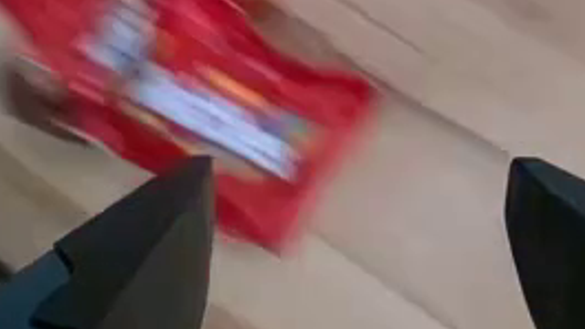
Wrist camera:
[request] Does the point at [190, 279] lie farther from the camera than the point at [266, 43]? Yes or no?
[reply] no
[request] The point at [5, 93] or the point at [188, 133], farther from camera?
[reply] the point at [5, 93]
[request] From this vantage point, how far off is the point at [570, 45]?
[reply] ~193 millimeters
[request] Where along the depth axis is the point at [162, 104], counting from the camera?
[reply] ~216 millimeters
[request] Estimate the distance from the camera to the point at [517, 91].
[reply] ~201 millimeters
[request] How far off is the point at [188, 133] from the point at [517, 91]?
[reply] ~97 millimeters
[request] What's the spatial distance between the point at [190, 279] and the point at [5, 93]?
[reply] ~185 millimeters
